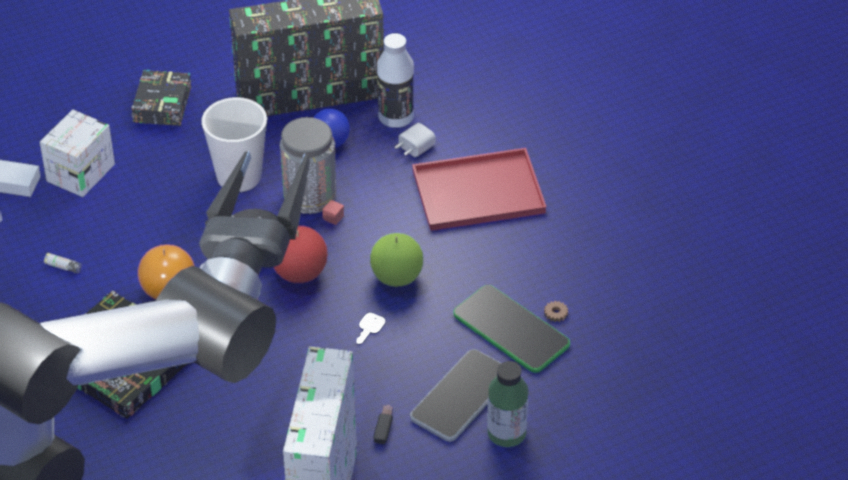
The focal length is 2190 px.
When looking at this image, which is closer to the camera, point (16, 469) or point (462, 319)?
point (16, 469)

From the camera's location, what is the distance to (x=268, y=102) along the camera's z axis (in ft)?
10.475

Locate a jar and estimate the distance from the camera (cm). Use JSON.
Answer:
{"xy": [321, 157], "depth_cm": 300.0}

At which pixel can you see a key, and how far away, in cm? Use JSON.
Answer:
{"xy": [370, 326], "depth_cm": 292.2}

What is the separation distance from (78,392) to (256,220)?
0.411 m

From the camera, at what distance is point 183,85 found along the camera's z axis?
10.556 feet

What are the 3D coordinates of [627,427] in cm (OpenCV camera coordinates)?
(26.0, 24.0, 280.6)

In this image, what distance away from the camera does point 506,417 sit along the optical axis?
274.2 cm

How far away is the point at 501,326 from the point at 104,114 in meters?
0.712

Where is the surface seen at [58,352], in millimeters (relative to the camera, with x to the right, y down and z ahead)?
(-398, 123, 2389)

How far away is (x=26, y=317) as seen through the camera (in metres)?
2.435

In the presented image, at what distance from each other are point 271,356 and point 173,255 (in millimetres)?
191

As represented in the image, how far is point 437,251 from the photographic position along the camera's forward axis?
9.914ft

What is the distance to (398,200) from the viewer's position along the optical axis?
10.141 ft

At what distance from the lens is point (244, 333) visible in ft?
8.182

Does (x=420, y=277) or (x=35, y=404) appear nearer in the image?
(x=35, y=404)

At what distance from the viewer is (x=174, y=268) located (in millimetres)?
2913

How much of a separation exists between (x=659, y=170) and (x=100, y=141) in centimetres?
79.3

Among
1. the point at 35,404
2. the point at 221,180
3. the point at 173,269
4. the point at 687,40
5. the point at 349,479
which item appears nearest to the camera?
the point at 35,404
